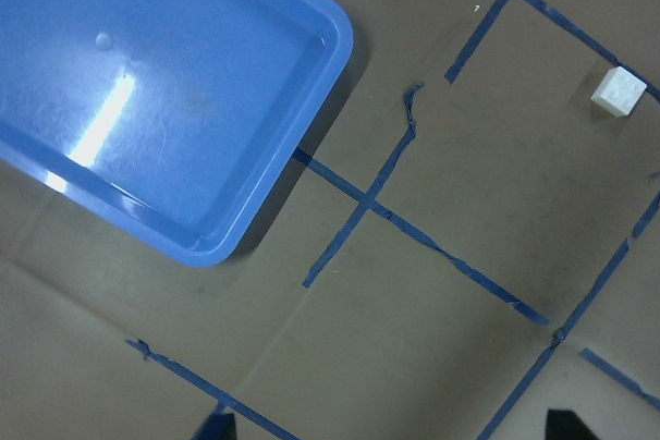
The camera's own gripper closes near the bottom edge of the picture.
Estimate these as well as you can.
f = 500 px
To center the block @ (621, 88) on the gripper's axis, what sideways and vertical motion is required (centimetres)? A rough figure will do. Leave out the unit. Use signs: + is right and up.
(23, 17)
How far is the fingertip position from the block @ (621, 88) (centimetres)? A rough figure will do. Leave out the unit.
43
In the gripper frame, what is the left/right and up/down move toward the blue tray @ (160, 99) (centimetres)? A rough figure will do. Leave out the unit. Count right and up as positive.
(-19, 16)
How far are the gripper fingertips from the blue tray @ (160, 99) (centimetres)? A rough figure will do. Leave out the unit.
40
